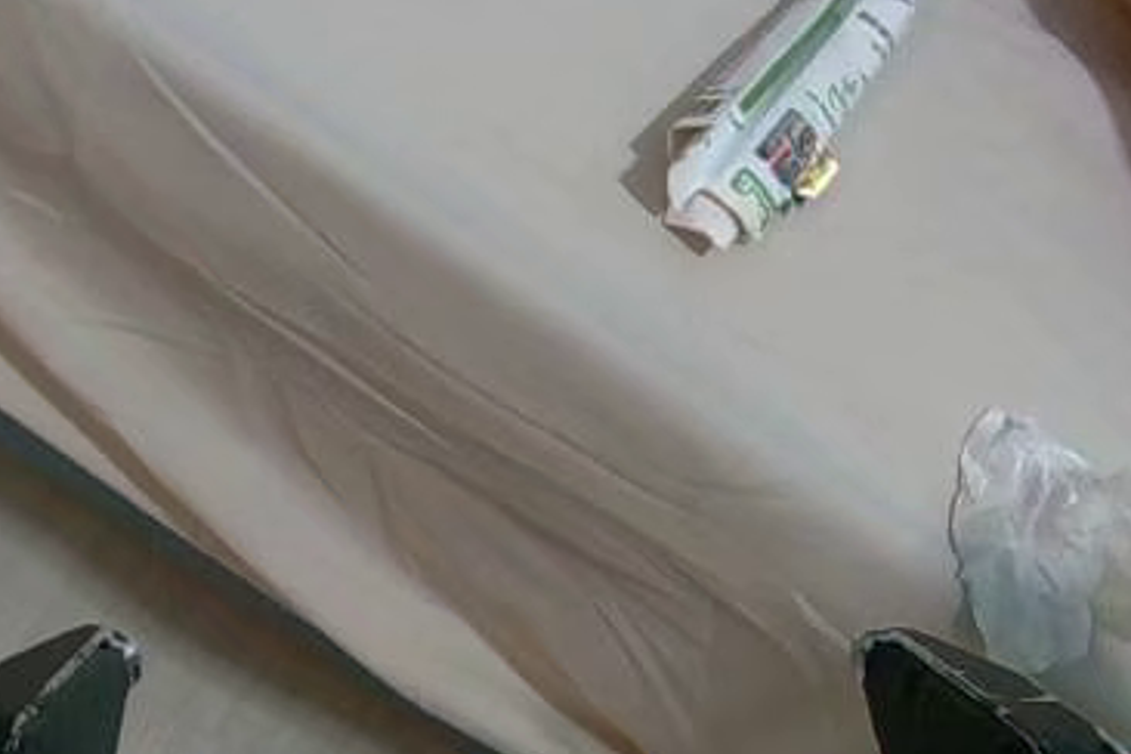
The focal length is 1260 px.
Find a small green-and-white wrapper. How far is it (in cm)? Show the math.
Position in the image: (749, 152)
Opposite edges: (748, 40), (841, 122)
Apparent span = sqrt((841 - 748)^2 + (122 - 40)^2) = 124 px
True span ≈ 3.9 cm
Distance = focal length * true span / apparent span = 1260 * 3.9 / 124 = 39.6 cm
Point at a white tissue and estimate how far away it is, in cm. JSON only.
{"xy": [1052, 529], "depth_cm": 35.5}
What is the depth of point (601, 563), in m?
0.410
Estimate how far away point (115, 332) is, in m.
0.433
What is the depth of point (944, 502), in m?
0.362
